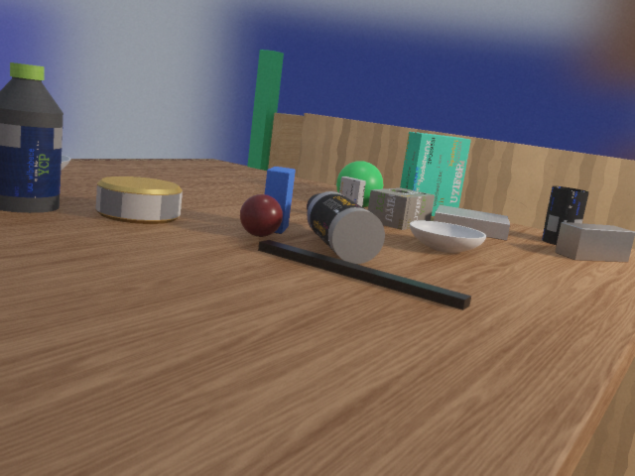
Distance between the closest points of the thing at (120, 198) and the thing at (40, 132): 3.6 cm
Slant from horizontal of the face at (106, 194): 90°
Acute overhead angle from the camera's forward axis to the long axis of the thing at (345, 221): 15°
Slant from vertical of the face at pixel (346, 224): 0°
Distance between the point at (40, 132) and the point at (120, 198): 9.5 cm
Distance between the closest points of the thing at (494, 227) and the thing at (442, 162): 2.4 cm
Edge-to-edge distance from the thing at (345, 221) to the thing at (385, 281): 1.4 cm
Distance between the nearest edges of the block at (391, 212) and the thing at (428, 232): 5.0 cm
